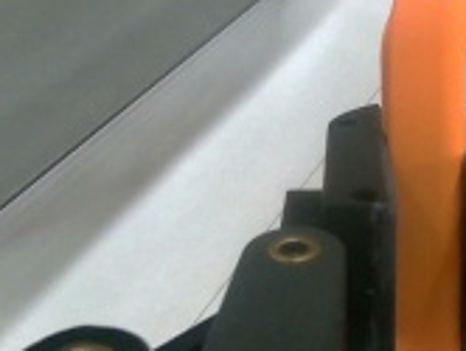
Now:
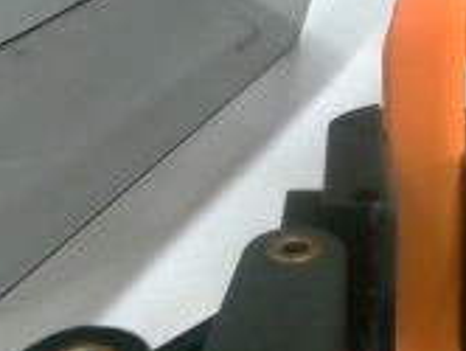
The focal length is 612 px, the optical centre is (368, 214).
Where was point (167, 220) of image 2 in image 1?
[144, 164]
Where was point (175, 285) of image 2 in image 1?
[153, 235]
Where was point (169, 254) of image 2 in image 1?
[147, 201]
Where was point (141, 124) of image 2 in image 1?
[116, 56]
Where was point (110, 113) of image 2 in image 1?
[81, 40]
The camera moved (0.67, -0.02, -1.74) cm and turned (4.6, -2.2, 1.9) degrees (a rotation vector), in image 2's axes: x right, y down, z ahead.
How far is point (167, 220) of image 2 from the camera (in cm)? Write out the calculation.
Same point in image 1: (144, 164)
Lens distortion: small
Without the rotation = (144, 164) rotated by (-4.6, 2.2, -1.9) degrees = (170, 221)
Disparity in x = 170 - 167 = 3 px, too small to triangulate
Depth by eye ~ 23.4 cm
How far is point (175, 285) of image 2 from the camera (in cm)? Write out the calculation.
Same point in image 1: (153, 235)
Lens distortion: small
Without the rotation = (153, 235) rotated by (-4.6, 2.2, -1.9) degrees = (179, 291)
Disparity in y = 291 - 285 = 6 px, too small to triangulate
Depth by eye ~ 22.0 cm
